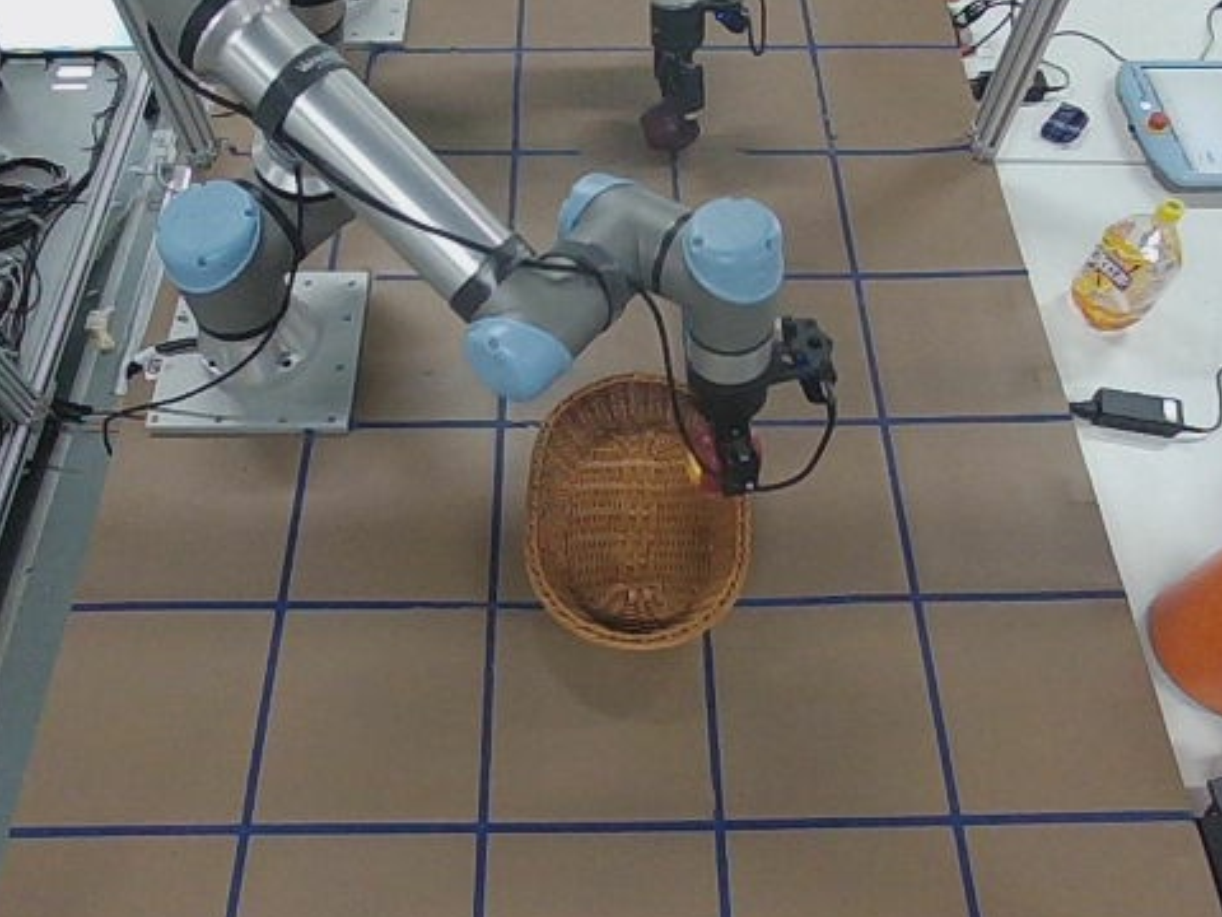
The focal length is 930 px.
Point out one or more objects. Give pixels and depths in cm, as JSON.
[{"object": "orange drink bottle", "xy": [1134, 261], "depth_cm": 124.6}, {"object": "aluminium frame post", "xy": [1029, 59], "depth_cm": 126.2}, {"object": "dark blue checkered pouch", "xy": [1065, 123], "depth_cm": 152.2}, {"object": "black power adapter", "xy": [1154, 413], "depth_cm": 124.8}]
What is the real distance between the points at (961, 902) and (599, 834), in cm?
35.6
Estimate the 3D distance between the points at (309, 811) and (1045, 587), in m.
0.840
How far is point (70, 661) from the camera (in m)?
1.029
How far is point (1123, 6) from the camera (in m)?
1.706
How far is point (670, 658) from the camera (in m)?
1.029
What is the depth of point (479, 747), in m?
0.983
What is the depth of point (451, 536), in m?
1.105
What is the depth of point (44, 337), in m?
2.069
